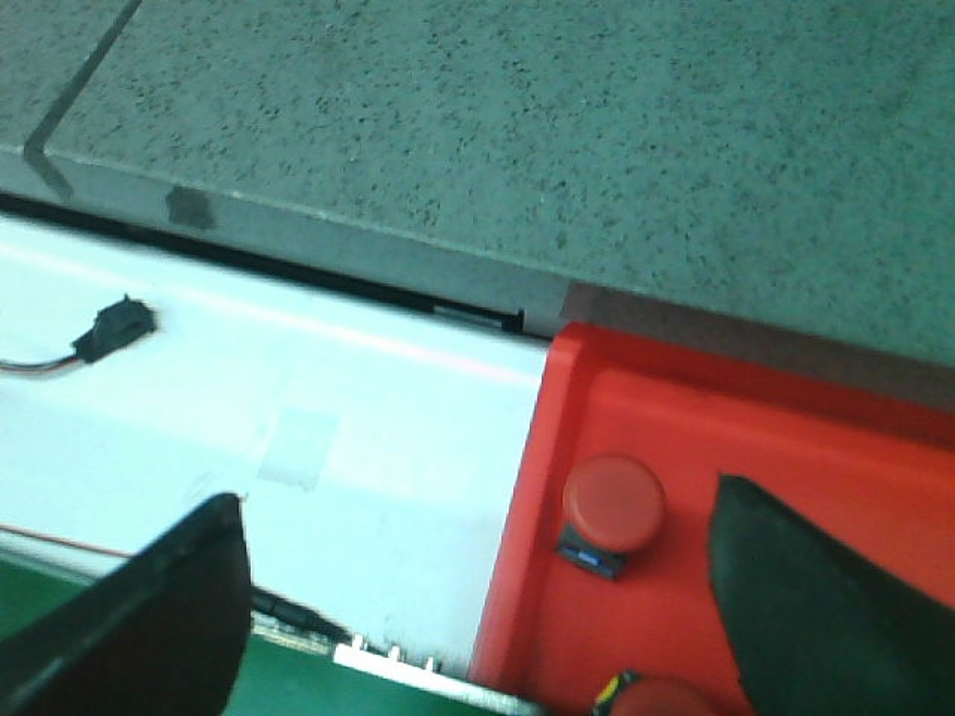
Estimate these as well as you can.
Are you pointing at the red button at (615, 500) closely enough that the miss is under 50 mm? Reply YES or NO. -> NO
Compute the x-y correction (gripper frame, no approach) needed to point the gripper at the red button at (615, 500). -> right: 50 mm and down: 84 mm
